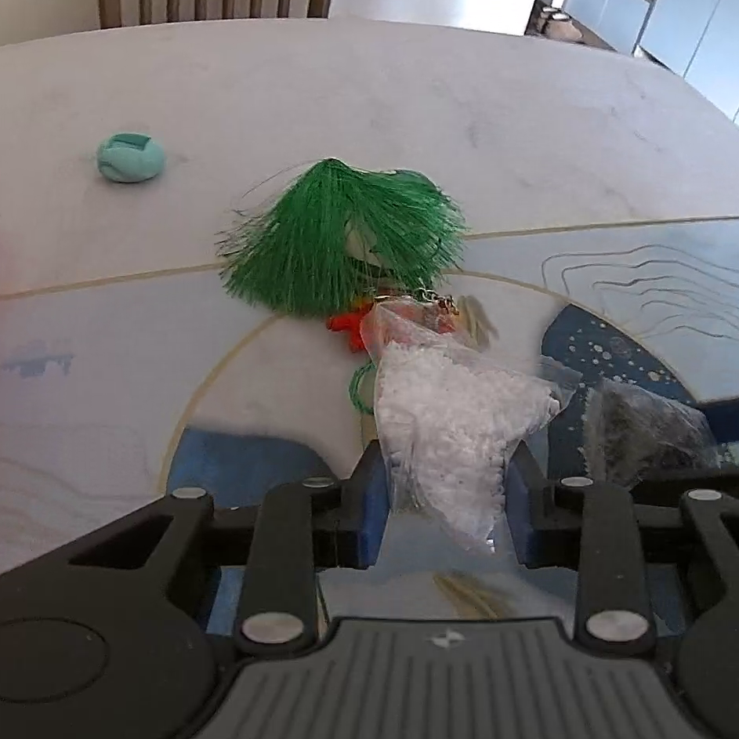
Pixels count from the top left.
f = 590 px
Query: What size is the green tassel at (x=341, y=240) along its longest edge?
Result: 11.9 cm
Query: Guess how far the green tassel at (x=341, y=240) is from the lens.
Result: 24.5 cm
